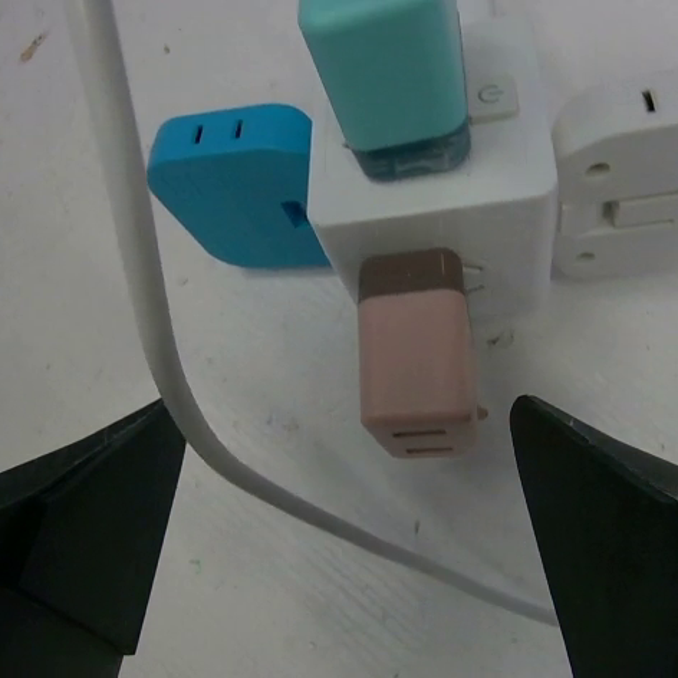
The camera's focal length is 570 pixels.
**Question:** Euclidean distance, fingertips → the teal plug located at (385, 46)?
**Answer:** 86 millimetres

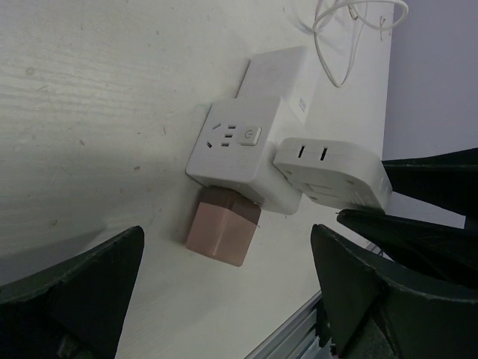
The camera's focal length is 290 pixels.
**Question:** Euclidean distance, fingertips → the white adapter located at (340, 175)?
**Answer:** 62 millimetres

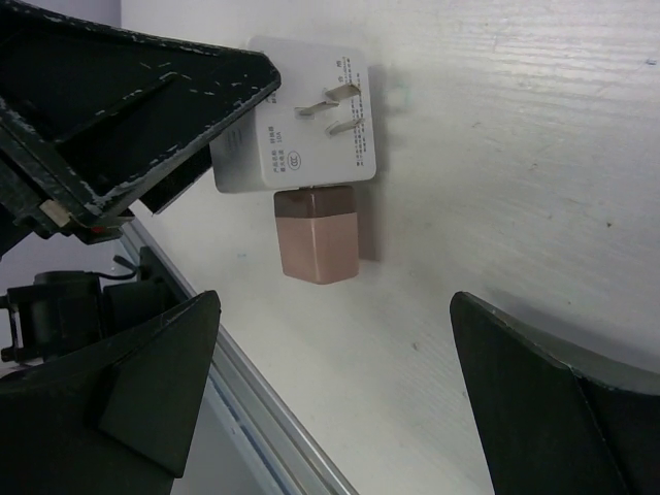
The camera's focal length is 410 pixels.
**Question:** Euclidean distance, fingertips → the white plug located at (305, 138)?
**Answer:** 67 millimetres

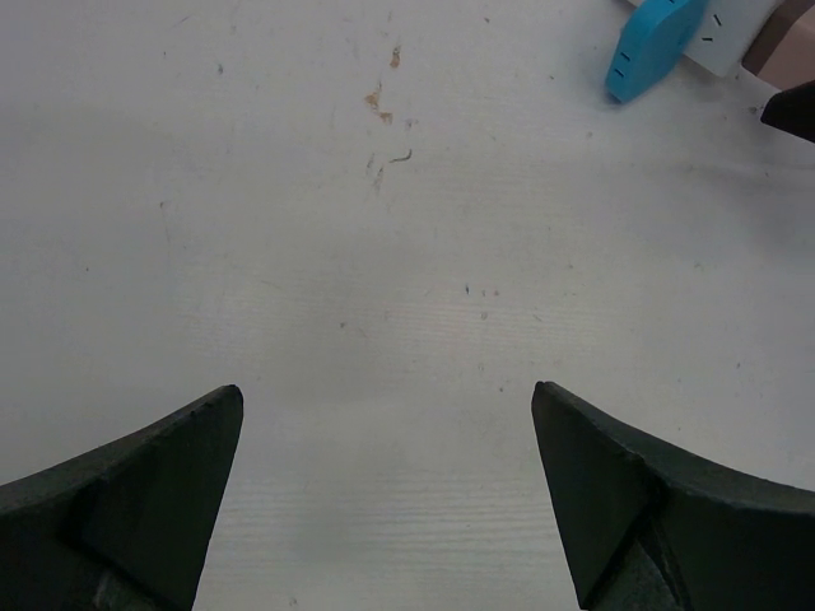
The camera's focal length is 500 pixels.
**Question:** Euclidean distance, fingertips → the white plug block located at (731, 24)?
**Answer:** 307 millimetres

